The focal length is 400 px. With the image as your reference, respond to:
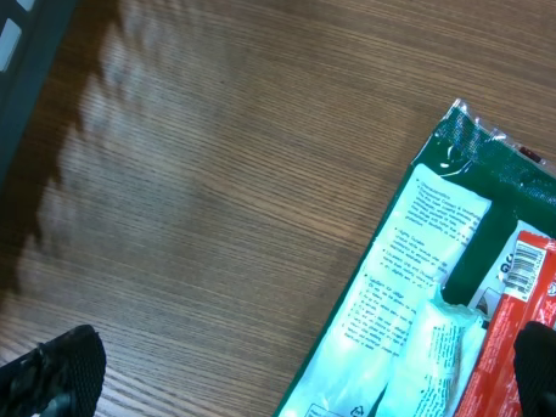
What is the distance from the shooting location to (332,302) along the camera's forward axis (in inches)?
9.73

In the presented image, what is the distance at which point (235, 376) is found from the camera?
247mm

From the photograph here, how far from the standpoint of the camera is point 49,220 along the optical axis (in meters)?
0.264

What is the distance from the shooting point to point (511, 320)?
0.657 ft

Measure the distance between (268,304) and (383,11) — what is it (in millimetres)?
211

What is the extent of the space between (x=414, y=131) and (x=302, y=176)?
0.080m

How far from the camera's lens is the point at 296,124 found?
260mm

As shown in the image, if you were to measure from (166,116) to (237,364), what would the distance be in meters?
0.166

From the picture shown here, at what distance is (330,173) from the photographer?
25.5cm

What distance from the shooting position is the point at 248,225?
10.05 inches

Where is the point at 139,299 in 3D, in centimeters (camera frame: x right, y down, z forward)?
(-8.6, 5.7, 25.5)

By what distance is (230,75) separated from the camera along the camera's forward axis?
0.266m

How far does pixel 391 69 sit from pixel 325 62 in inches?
1.75

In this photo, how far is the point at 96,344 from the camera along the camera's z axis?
94mm

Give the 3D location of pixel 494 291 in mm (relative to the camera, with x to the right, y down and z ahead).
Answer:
(131, 50, 227)

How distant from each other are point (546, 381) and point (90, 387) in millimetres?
95

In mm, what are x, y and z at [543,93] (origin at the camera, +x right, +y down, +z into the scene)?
(179, -78, 251)

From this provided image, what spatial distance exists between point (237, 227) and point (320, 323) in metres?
0.080
